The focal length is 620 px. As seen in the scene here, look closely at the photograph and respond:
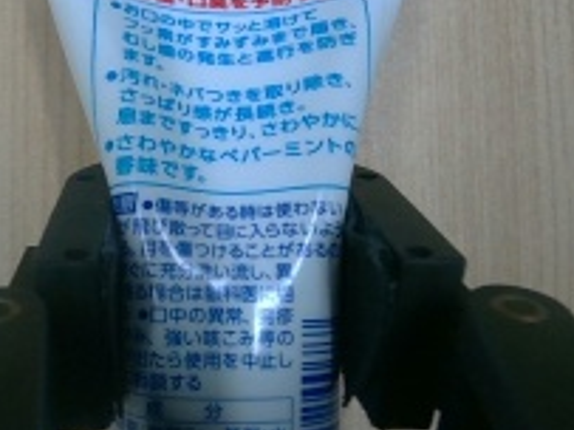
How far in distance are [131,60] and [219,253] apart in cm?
3.0

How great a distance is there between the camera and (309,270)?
87 mm

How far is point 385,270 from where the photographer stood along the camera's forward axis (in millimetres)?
82

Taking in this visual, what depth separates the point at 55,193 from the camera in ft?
0.364

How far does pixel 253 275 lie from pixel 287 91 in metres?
0.026

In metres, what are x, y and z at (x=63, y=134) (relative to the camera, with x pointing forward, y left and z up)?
(0.111, 0.042, 0.015)

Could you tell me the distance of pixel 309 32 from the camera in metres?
0.087

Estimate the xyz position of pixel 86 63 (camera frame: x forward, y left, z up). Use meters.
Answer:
(0.084, 0.028, 0.022)

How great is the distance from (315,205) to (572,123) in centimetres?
6.8

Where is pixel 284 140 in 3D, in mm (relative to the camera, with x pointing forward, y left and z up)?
(87, 1, 10)

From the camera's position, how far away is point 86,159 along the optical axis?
11.2 centimetres

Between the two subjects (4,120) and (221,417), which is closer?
(221,417)

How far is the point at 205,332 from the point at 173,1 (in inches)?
1.81

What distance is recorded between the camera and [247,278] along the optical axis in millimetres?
85

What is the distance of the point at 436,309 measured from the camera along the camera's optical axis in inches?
3.19

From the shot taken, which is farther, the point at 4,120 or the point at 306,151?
the point at 4,120

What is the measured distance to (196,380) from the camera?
8.3cm

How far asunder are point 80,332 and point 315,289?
3.3cm

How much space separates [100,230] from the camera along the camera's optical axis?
80 millimetres

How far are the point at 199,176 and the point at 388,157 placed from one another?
0.161ft
